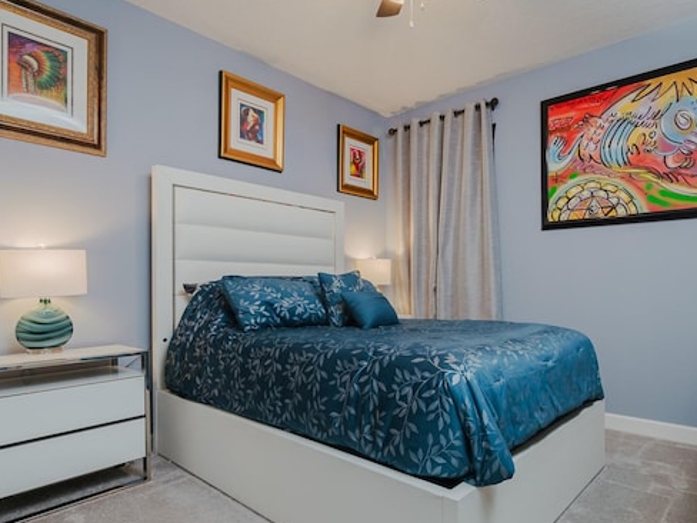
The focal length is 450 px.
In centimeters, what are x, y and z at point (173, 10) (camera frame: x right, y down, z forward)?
(-106, -152, 273)

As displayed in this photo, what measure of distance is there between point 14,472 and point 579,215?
353 centimetres

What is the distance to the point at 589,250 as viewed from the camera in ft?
10.4

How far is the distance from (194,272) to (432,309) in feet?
6.82

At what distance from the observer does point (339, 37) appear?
301 centimetres

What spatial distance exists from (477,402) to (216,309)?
155 centimetres

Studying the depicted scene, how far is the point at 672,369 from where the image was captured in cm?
283

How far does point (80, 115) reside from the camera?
2423mm

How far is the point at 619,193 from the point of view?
3.04m

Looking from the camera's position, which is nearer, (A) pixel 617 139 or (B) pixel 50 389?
(B) pixel 50 389

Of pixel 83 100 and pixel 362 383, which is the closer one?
pixel 362 383

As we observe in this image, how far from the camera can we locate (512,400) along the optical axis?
1519 mm

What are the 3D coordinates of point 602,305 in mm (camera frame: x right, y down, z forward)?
(1773, 305, 3117)

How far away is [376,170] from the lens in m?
4.33

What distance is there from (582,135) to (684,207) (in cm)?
82

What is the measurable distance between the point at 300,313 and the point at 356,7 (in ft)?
6.00

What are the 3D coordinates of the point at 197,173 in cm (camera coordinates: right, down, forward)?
(-94, -55, 279)

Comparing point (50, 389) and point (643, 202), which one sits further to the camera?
point (643, 202)

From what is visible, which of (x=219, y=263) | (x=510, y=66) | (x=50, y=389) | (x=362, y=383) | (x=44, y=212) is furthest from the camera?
(x=510, y=66)

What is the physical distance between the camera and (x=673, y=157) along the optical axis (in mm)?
2827

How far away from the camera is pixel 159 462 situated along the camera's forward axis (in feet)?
7.95

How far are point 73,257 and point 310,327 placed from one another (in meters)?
1.18

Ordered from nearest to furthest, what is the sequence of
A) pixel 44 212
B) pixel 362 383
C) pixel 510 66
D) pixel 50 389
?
1. pixel 362 383
2. pixel 50 389
3. pixel 44 212
4. pixel 510 66
